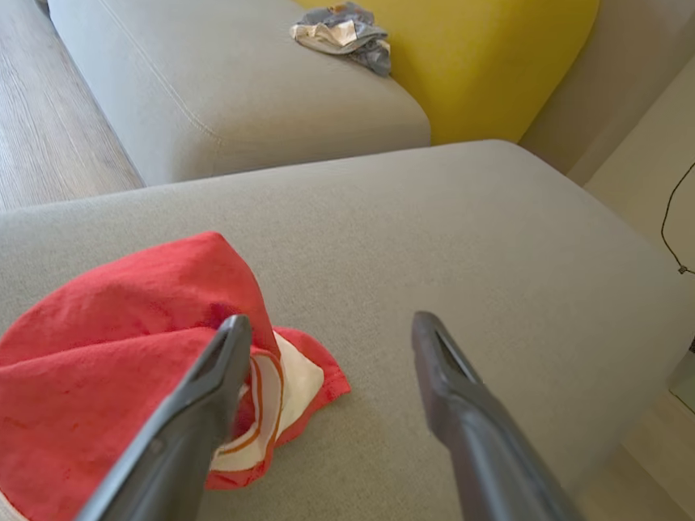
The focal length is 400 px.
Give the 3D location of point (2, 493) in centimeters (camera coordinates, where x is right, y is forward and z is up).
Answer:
(-16.8, 18.2, -11.4)

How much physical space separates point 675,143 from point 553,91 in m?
0.368

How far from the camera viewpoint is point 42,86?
43.32 inches

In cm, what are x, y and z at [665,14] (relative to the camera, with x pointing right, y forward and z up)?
(63.2, 80.1, 49.0)

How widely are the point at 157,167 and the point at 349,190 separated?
398mm

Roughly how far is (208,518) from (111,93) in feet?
3.031

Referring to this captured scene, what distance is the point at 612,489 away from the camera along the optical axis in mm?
786

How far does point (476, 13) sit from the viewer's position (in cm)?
79.4

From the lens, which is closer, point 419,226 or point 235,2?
point 419,226

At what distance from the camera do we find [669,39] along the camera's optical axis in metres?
0.809

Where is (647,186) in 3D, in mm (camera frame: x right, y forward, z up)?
(819, 1123, 202)

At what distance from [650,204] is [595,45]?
0.488 m

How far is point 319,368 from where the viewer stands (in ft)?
0.999

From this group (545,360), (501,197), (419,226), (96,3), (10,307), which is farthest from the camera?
(96,3)

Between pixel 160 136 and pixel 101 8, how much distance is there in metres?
0.410

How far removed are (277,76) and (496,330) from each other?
0.571m

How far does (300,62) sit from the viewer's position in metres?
0.779

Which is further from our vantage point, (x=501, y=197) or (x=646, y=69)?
(x=646, y=69)

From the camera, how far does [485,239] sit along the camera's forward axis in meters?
0.565

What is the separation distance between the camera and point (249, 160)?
63.1 centimetres

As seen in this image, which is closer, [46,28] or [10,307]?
[10,307]

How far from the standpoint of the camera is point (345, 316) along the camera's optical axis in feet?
1.333

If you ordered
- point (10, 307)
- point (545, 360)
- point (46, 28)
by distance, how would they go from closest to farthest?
point (10, 307) < point (545, 360) < point (46, 28)
